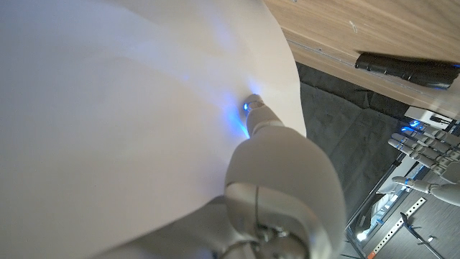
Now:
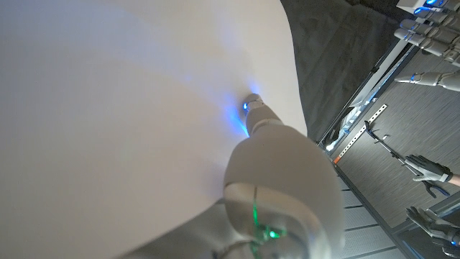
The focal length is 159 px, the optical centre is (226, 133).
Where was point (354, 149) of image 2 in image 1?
[392, 246]
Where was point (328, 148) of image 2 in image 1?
[359, 237]
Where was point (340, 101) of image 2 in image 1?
[363, 187]
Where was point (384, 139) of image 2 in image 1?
[430, 241]
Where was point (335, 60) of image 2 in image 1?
[352, 149]
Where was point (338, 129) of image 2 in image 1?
[368, 217]
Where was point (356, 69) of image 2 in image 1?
[376, 160]
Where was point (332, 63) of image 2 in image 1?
[350, 151]
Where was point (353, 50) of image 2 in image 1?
[369, 143]
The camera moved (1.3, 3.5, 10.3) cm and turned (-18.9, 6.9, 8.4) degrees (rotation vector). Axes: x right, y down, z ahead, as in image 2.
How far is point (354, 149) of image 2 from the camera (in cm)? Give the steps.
Match in image 1: (392, 246)
Lens distortion: small, but non-square pixels can throw off triangulation
Depth ≈ 202.9 cm
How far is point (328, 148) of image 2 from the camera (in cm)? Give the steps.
Match in image 1: (359, 237)
Lens distortion: small, but non-square pixels can throw off triangulation
Depth ≈ 237.9 cm
